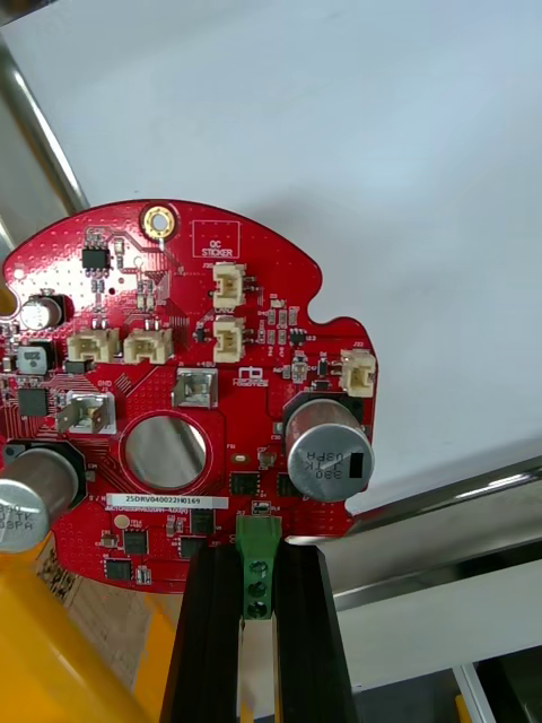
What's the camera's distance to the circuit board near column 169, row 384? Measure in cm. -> I'd estimate 10.0 cm.
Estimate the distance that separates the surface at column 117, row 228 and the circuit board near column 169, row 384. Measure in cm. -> 3.5 cm
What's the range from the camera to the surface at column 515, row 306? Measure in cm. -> The camera is 16.2 cm from the surface at column 515, row 306.
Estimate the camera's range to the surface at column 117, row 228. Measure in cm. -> I'd say 9.1 cm.
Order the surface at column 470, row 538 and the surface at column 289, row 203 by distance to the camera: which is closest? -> The surface at column 289, row 203, I think.
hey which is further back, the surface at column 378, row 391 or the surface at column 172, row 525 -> That would be the surface at column 378, row 391.
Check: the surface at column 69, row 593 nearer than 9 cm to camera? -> no
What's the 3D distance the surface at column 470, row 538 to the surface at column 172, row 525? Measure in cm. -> Estimated: 12.6 cm.
